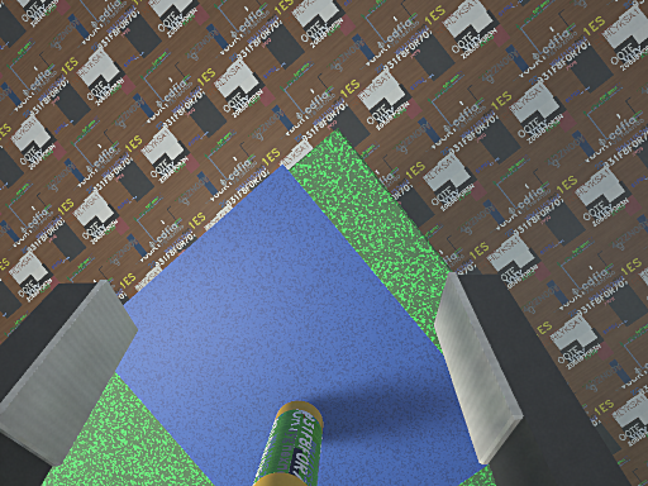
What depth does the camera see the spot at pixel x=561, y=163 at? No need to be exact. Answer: Maybe 966 millimeters.
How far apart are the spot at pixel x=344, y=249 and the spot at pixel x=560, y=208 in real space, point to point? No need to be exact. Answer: About 984 millimeters apart.
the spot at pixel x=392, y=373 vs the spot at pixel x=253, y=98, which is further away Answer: It's the spot at pixel x=253, y=98.
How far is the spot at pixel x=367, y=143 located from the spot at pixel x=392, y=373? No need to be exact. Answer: It comes to 819 millimeters.
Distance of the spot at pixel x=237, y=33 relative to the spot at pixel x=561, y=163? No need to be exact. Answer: Around 1078 millimeters, point to point.
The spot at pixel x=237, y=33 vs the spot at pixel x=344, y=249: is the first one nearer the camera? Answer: No
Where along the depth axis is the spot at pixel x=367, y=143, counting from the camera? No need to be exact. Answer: Estimated at 997 millimeters.
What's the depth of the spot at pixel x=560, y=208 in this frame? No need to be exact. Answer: That's 977 millimeters.
